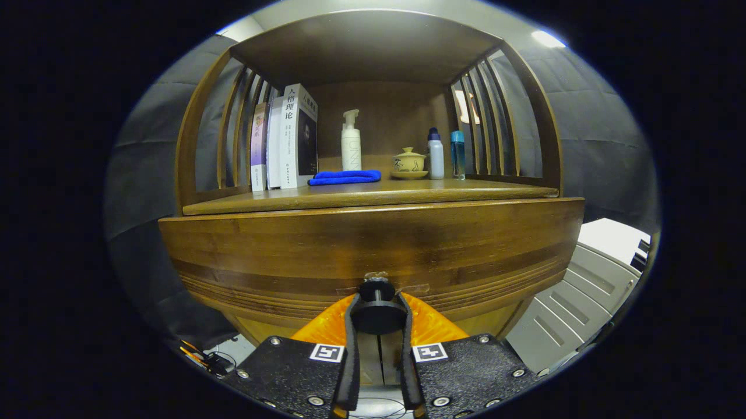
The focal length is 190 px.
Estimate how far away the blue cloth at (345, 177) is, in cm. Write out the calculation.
True size ≈ 13.9 cm
Edge pixels: (311, 179), (381, 175)
Size in pixels = √((381 − 311)² + (179 − 175)²) = 70 px
Depth = focal length × true size ÷ size in pixels = 190 × 13.9 ÷ 70 = 37.7 cm
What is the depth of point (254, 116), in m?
0.302
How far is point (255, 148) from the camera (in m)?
0.324
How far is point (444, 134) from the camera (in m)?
0.495
